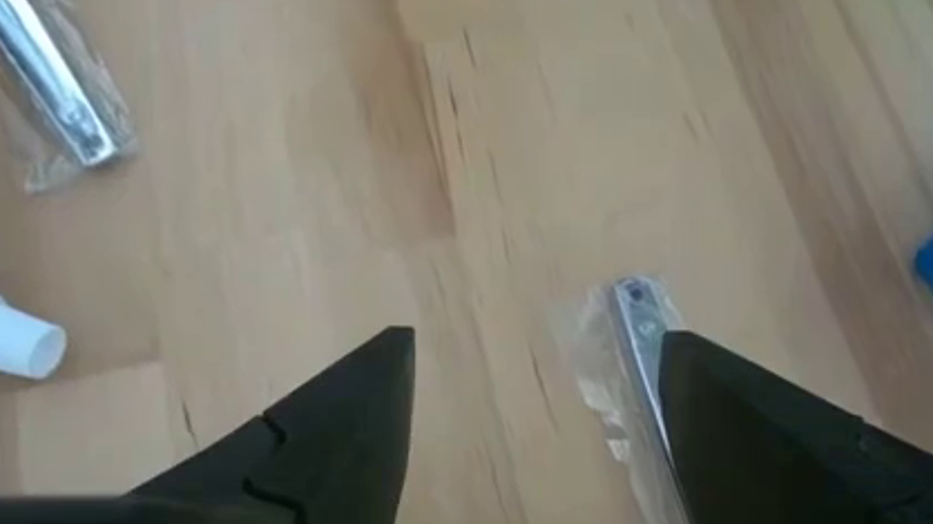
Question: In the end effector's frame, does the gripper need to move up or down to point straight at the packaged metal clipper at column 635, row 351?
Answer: down

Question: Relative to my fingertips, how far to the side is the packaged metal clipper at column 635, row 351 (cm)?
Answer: right by 3.3

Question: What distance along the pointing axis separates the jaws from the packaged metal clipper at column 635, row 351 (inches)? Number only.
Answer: 3.6

